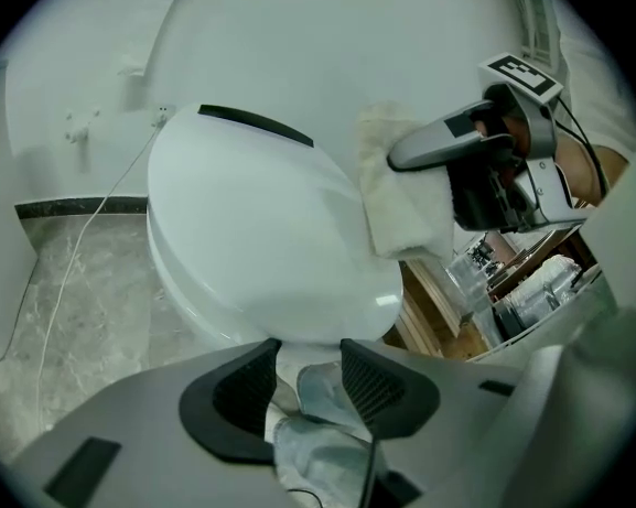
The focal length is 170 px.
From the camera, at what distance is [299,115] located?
1.846 ft

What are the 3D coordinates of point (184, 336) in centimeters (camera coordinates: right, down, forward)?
(-40.1, 24.8, 38.1)

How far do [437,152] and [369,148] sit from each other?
0.06 m

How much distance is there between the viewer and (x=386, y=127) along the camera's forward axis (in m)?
0.13

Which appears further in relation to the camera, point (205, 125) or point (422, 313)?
point (422, 313)

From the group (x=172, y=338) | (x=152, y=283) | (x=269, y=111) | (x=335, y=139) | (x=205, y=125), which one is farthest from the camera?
(x=335, y=139)

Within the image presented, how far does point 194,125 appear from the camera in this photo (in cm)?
19.3

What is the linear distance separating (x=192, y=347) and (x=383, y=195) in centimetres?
59.1

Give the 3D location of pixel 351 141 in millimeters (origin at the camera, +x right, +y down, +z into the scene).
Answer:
(164, -541, 718)

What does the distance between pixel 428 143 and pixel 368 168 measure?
0.174ft

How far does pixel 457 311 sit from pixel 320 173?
1319 mm

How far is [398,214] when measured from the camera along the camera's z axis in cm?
13.4

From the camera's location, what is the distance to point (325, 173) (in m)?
0.35

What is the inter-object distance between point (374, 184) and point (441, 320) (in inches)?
42.06

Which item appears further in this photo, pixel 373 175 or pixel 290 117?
pixel 290 117

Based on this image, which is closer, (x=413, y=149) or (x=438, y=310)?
(x=413, y=149)

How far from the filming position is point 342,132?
2.210ft

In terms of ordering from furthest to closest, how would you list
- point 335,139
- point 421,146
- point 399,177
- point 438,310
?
point 438,310 → point 335,139 → point 399,177 → point 421,146

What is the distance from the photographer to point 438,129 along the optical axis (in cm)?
9.6

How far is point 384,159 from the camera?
0.430 feet

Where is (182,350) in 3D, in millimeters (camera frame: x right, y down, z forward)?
(-393, 282, 352)

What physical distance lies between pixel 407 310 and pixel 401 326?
0.384 ft

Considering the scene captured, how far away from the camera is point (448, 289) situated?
43.11 inches
